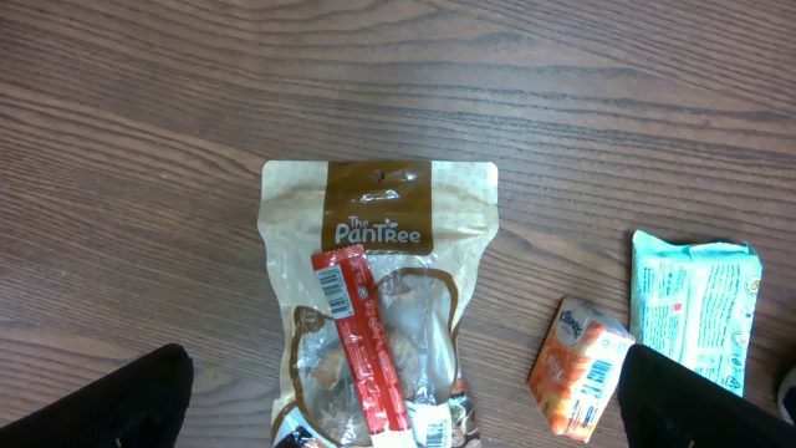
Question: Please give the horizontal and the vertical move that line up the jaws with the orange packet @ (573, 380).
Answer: right by 4.2 inches and down by 4.7 inches

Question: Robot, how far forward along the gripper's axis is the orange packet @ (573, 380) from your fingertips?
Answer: 4.2 inches

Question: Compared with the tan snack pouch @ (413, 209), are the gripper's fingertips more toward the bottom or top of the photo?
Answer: bottom

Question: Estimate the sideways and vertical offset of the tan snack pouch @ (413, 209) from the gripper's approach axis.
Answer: right by 0.4 inches and down by 1.3 inches

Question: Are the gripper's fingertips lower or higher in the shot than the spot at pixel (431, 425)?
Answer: higher

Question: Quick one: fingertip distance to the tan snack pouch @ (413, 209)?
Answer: 6.7 inches

